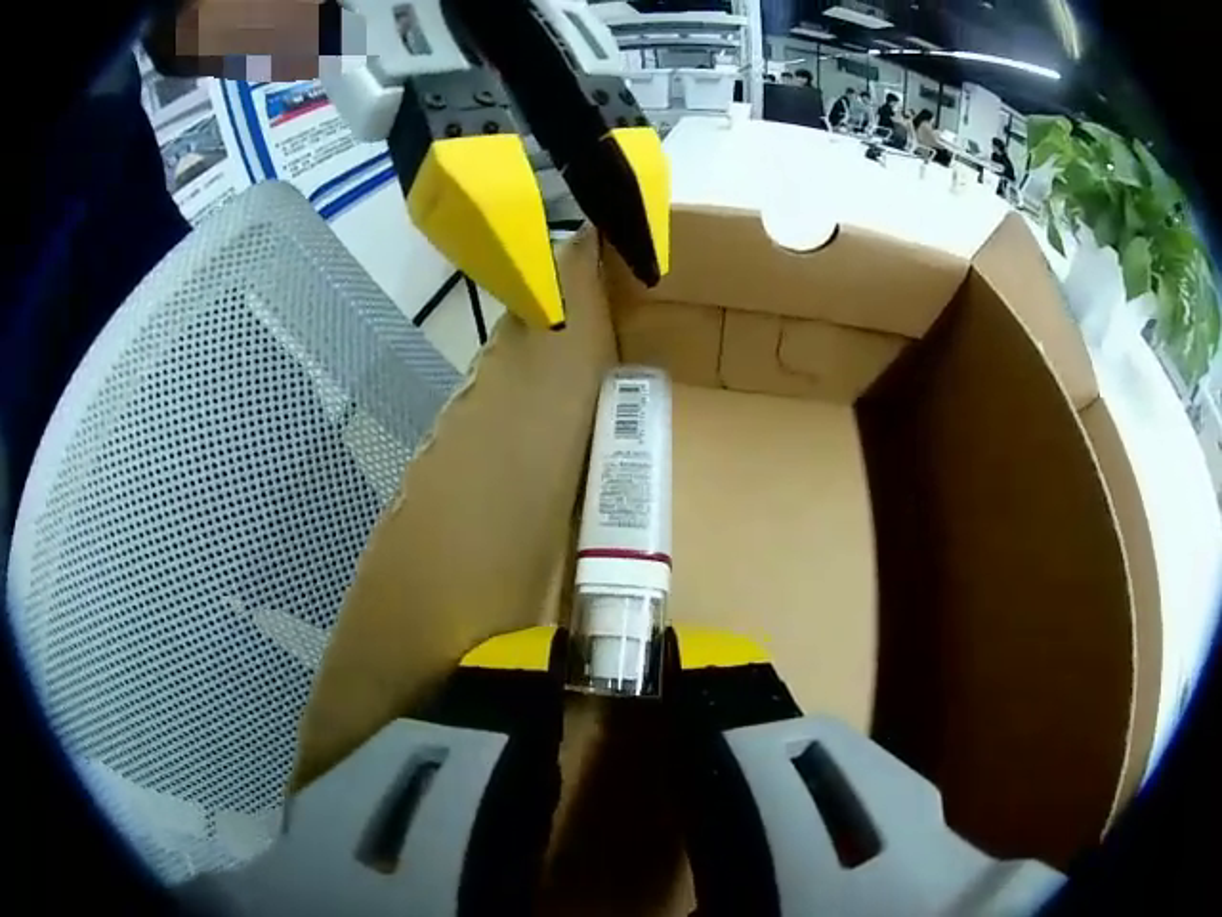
1. Could you check if the brown cardboard shoe box seen at column 909, row 511 is to the left or right of the white soft tube in this image?
A: left
B: right
B
2. Is the white soft tube too wide for a parallel gripper with a 1.3 cm stroke?
A: Yes
B: No
A
